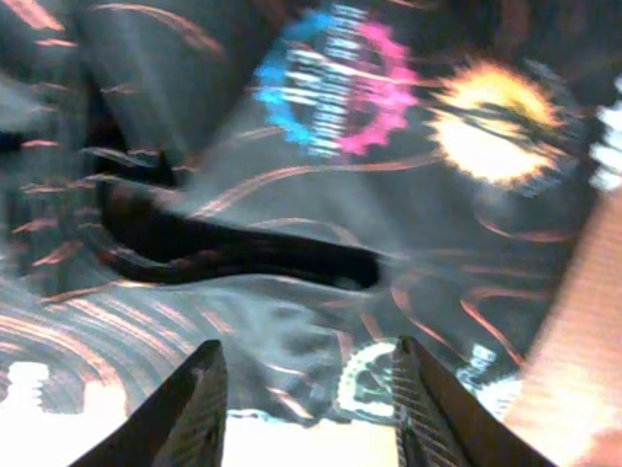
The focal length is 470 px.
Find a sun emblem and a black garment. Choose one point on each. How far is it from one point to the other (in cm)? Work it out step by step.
Sun emblem: pixel (500, 124), depth ≈ 16.4 cm
Black garment: pixel (287, 120), depth ≈ 15.6 cm
Difference across the image ≈ 7.4 cm
Depth difference = 16.4 − 15.6 = 0.8 cm
Distance = √(difference across the image² + depth difference²) = √(7.4² + 0.8²) = 7.4 cm
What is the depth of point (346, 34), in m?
0.147
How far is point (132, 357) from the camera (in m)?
0.189
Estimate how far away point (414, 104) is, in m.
0.158
